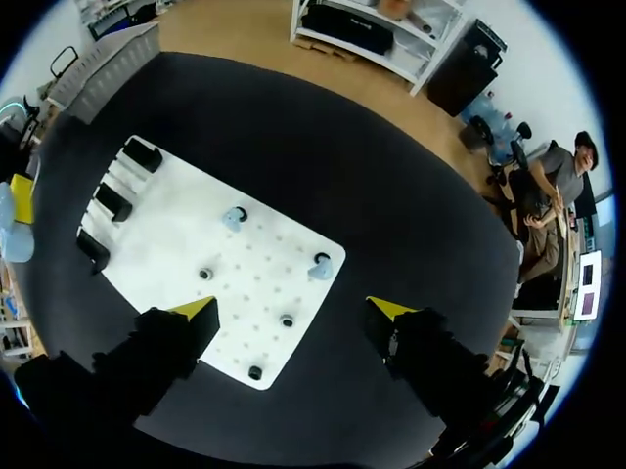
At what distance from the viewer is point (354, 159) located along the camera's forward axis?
0.694ft

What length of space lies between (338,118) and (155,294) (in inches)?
10.99

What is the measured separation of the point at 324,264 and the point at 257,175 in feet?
0.35

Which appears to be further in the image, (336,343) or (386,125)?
(386,125)

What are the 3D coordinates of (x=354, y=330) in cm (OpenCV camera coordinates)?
(5.3, 9.8, 17.6)

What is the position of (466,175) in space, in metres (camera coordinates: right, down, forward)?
(1.253, -0.400, 1.150)

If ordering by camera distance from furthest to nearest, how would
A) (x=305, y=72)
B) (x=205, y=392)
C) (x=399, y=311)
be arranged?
1. (x=305, y=72)
2. (x=205, y=392)
3. (x=399, y=311)

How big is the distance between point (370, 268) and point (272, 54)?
5.811 ft

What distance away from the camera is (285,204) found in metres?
0.19

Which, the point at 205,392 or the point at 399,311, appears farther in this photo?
the point at 205,392

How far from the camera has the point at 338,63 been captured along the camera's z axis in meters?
1.24

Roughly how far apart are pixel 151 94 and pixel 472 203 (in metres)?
0.52

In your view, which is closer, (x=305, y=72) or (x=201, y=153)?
(x=201, y=153)

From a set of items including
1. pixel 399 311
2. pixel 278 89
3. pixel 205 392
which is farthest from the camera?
pixel 278 89

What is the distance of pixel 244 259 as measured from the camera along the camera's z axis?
0.573 feet

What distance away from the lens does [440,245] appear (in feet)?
0.67

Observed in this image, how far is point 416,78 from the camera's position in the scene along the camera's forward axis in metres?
1.14

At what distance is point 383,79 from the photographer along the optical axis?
125.4 cm

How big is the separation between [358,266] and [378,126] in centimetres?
17.5

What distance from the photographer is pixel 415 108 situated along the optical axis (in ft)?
4.00

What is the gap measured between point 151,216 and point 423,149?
1.100 ft

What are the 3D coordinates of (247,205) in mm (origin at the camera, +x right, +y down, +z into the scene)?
(-47, -21, 184)

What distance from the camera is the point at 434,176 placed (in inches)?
8.76
